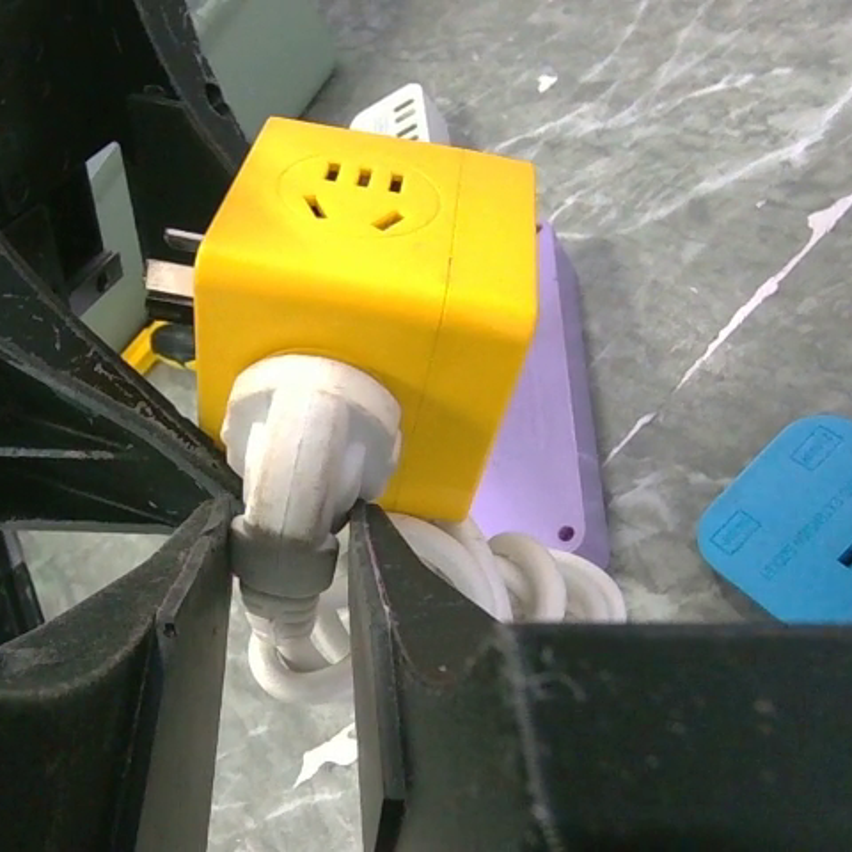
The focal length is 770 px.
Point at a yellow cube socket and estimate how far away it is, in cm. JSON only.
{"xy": [366, 256], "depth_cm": 13.3}
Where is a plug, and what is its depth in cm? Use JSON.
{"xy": [831, 528], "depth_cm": 23.9}
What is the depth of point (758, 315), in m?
0.297
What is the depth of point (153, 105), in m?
0.184
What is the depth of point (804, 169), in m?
0.311
